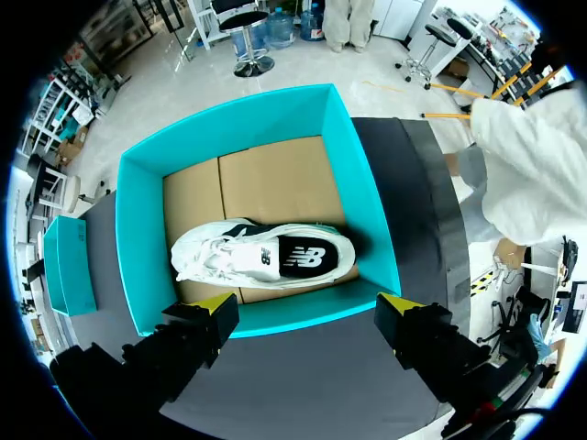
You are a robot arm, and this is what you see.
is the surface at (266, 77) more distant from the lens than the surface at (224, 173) yep
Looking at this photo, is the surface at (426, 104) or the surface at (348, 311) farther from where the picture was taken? the surface at (426, 104)
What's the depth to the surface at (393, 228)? around 34.5 centimetres
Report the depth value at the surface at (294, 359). around 30.6 centimetres
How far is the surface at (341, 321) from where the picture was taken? around 32.0 centimetres
